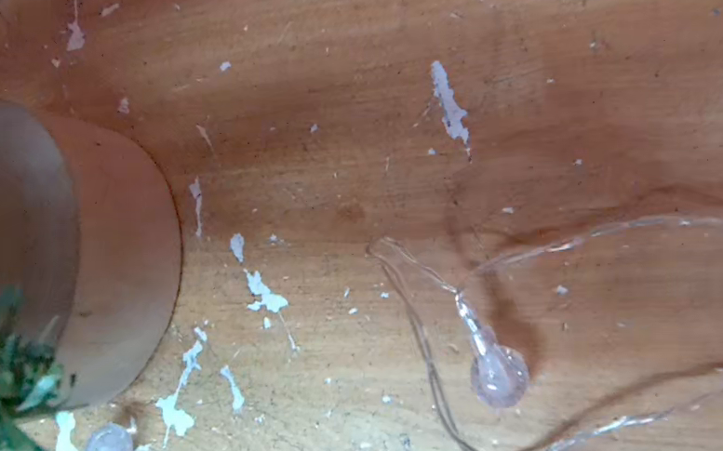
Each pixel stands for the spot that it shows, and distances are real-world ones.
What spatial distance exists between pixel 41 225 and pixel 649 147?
0.191 m

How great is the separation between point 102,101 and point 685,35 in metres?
0.222

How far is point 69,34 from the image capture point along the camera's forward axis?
276 mm

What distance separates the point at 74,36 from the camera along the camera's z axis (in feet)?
0.900

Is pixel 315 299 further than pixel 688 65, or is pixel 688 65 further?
pixel 315 299

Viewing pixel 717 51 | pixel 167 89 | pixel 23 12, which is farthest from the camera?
pixel 23 12

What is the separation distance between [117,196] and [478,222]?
4.89 inches

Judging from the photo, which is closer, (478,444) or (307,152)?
(478,444)

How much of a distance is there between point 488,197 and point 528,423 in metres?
0.065

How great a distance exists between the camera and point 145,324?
227 millimetres

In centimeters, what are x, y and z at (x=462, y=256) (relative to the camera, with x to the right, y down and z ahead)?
(3.2, 0.8, 20.1)

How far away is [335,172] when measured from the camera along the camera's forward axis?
0.724 feet

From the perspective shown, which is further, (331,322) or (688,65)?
(331,322)

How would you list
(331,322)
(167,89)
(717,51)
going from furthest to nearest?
(167,89) > (331,322) > (717,51)

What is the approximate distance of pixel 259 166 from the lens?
23.3 centimetres

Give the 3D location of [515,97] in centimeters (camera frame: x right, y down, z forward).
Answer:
(4.9, -3.9, 19.9)

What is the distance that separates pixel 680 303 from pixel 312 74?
0.140m

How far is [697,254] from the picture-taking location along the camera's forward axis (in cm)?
17.6

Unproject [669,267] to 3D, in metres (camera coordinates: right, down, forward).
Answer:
(0.087, 0.010, 0.178)

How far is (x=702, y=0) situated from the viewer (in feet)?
0.594

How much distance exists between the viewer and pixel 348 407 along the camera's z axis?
21.1cm

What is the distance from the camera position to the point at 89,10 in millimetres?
272
